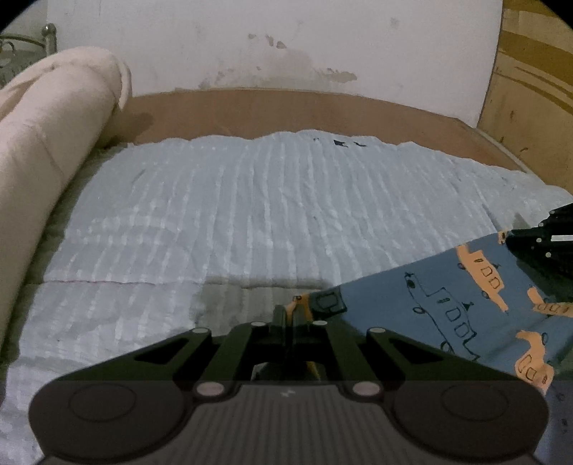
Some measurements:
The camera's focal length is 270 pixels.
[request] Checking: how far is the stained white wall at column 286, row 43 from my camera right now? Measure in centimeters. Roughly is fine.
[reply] 89cm
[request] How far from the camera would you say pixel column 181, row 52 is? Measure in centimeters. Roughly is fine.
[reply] 87cm
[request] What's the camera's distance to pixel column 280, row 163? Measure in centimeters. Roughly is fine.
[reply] 35cm
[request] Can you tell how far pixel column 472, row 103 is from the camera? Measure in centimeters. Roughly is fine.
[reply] 102cm
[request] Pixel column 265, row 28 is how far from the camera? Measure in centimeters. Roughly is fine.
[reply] 83cm
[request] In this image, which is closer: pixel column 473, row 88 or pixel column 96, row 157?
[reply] Pixel column 96, row 157
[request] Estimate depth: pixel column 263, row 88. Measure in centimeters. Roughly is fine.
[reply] 102cm
